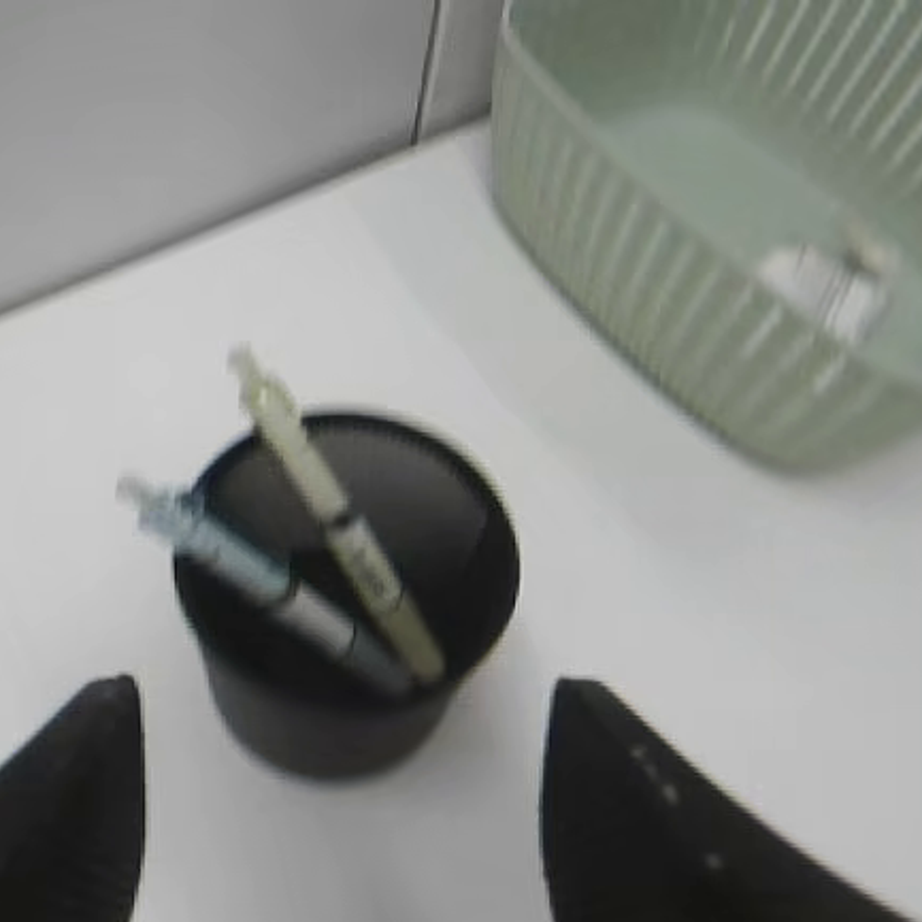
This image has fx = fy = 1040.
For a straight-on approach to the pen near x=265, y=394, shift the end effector 16 mm left and 3 mm up.
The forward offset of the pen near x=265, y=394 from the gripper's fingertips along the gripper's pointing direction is 131 mm.
